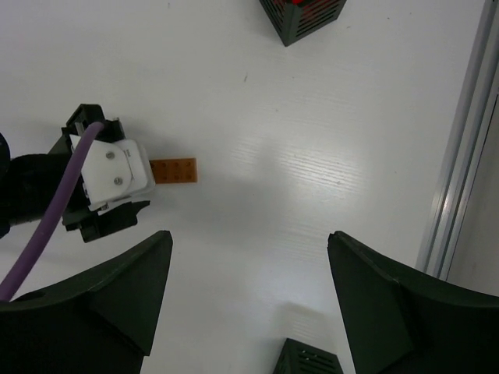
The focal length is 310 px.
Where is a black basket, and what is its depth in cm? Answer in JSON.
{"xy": [299, 358], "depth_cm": 38.5}
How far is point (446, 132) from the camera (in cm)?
38.9
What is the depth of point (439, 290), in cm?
7.5
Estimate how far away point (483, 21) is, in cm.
37.9
